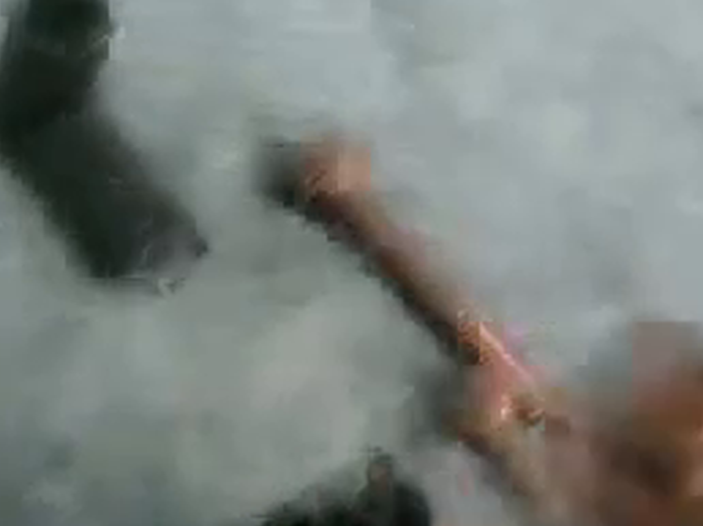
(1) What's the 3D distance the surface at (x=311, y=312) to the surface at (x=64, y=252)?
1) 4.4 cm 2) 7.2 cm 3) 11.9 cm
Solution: 1
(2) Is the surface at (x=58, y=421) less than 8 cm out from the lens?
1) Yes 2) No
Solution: 2
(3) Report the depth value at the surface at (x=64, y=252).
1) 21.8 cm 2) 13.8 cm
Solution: 1
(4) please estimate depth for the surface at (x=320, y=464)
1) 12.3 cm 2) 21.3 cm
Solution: 2
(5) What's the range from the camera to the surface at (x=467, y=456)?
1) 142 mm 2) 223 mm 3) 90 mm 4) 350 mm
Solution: 2
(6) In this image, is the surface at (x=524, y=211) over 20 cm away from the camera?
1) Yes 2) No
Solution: 1
